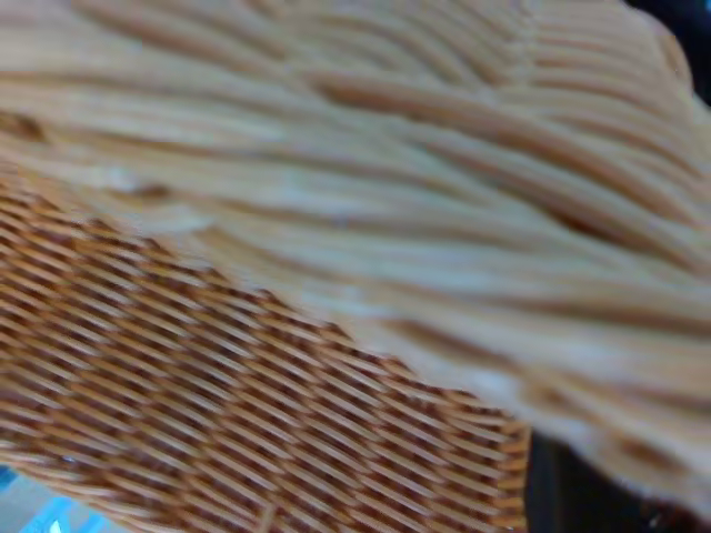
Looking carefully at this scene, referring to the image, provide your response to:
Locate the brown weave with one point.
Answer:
(278, 389)

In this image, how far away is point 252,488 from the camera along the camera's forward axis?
0.650 ft

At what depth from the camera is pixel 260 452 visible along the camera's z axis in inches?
8.02

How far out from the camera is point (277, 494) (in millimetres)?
198
